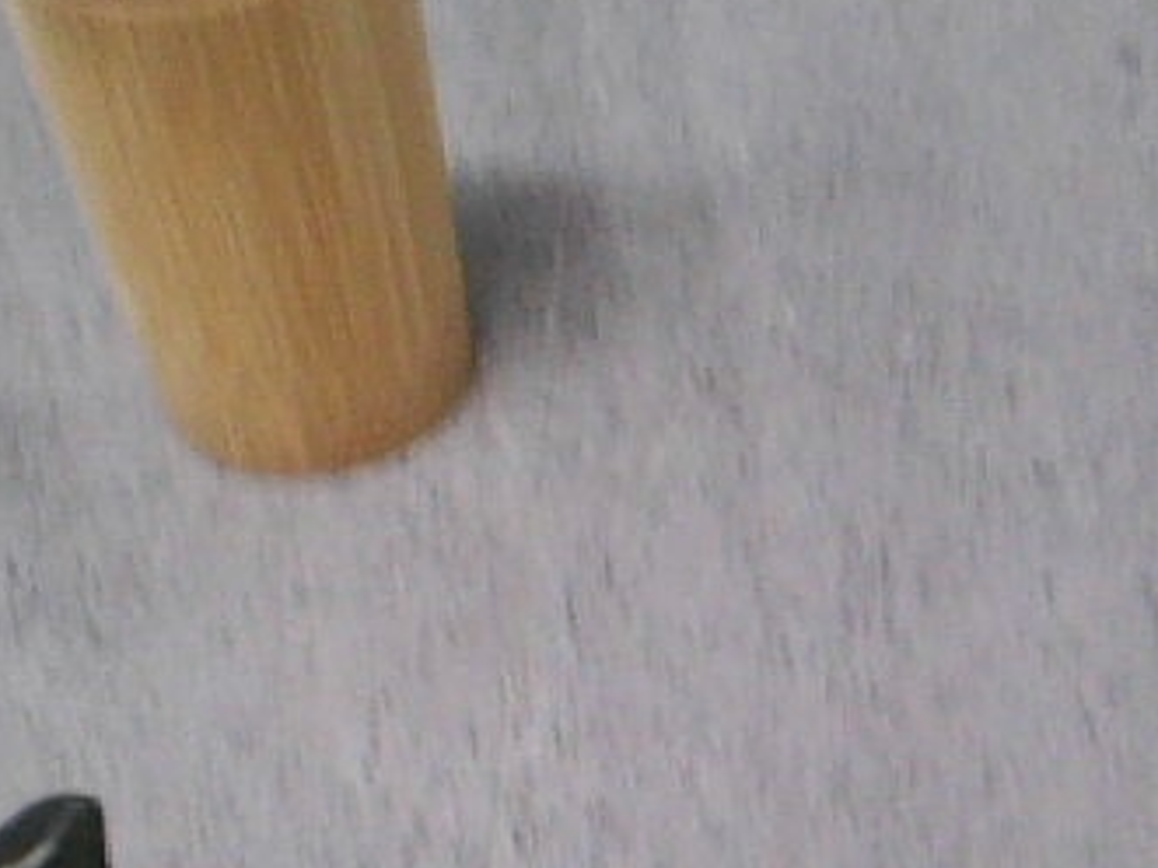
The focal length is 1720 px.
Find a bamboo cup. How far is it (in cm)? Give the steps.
Position in the image: (239, 96)
Opposite edges: (82, 198), (428, 65)
Apparent size = √((428 - 82)² + (198 - 65)²) = 371 px
Actual size ≈ 7.8 cm
Distance = focal length · actual size / apparent size = 1720 · 7.8 / 371 = 36.2 cm
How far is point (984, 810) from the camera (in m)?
0.343
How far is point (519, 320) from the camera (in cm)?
45.0
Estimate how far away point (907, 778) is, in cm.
34.9
